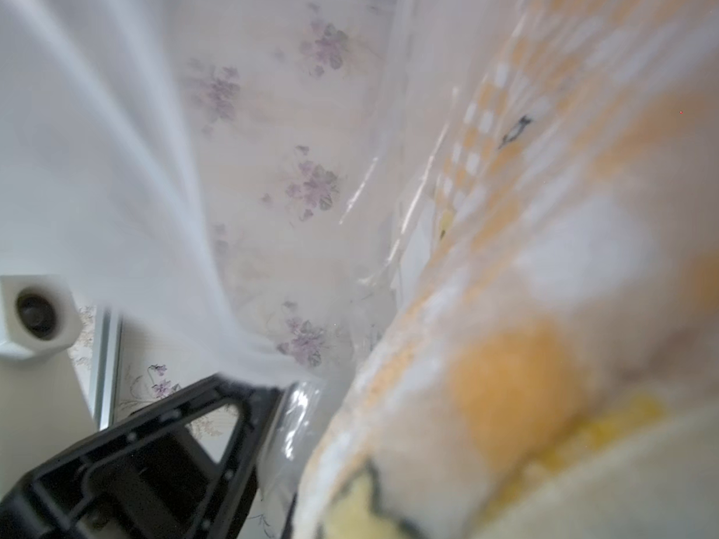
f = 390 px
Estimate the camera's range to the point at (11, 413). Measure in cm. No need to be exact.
12 cm
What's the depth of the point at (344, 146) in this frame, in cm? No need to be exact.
64 cm
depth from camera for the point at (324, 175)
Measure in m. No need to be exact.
0.63 m
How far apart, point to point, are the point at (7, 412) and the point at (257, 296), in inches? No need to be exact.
18 in
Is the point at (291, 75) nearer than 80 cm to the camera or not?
Yes
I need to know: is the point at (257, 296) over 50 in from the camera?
No
